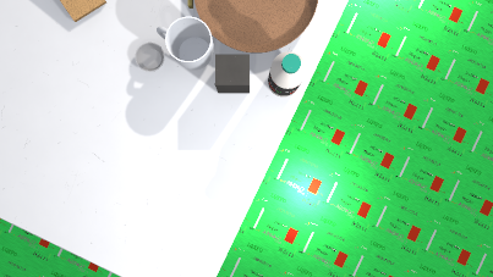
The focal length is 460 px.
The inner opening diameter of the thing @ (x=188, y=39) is 3.0 inches.
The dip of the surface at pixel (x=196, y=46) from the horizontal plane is 0°.
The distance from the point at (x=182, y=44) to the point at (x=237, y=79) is 6.5 inches.
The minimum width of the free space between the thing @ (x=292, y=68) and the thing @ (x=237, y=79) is 1.4 inches.
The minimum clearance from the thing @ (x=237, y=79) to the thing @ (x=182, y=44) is 0.4 inches.
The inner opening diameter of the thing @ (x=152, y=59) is 2.1 inches.
